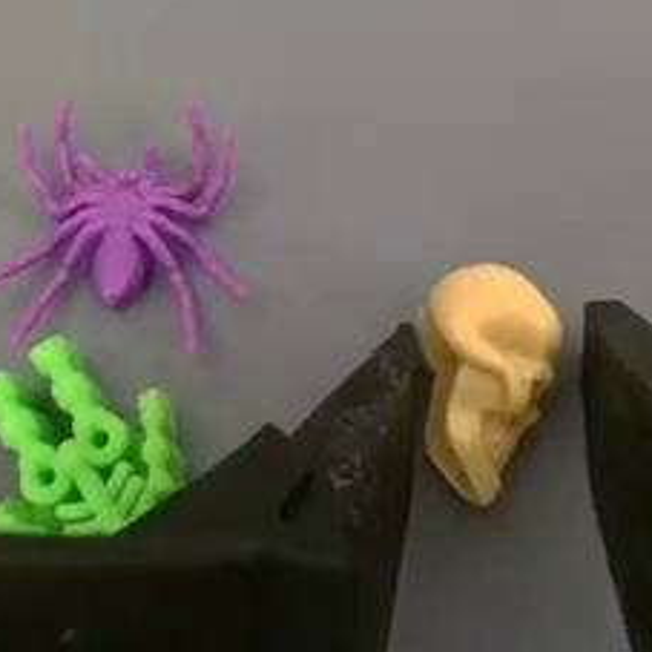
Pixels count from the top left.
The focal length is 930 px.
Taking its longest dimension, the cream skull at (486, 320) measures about 2.5 cm.
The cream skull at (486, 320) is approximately 1.2 cm in width.
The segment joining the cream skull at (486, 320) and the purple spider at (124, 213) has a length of 4.4 cm.
